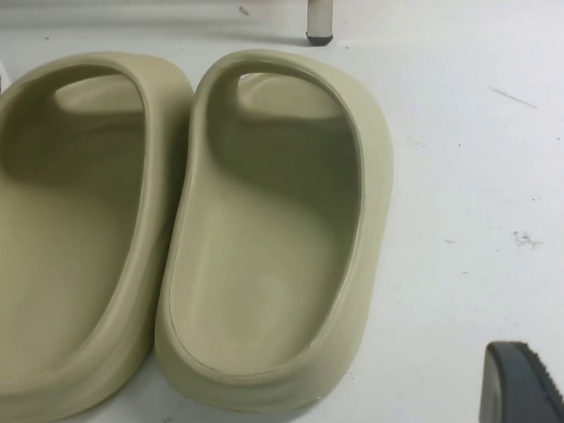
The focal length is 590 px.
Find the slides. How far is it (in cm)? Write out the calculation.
Position in the image: (269, 230)
Endpoints: (176, 217), (379, 252)
Size in the image = sqrt((379 - 176)^2 + (252 - 217)^2) = 206 px
Physical size ≈ 9.7 cm
Depth = focal length * physical size / size in the image = 590 * 9.7 / 206 = 27.8 cm
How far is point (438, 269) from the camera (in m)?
0.312
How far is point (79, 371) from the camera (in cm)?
23.4
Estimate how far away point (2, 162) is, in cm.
30.1
